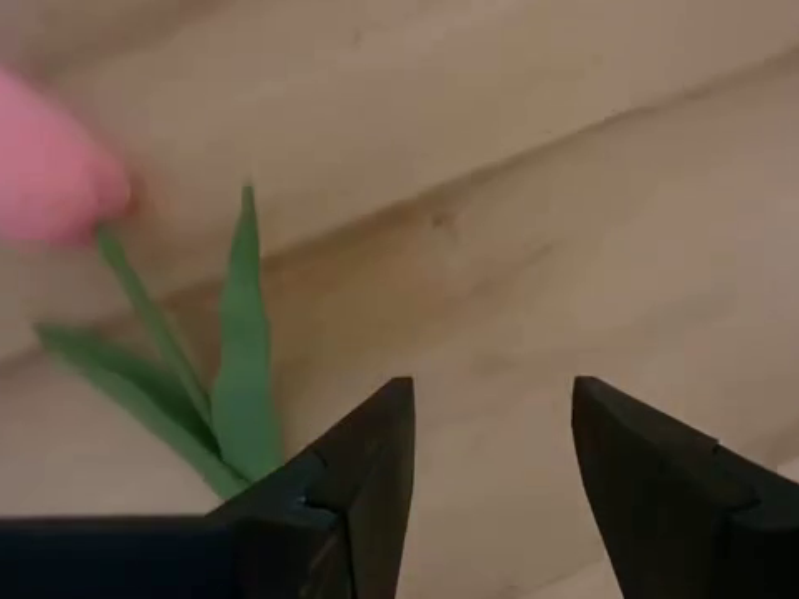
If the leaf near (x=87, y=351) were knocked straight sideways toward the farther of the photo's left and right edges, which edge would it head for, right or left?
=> Right.
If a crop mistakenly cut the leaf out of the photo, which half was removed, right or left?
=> Left.
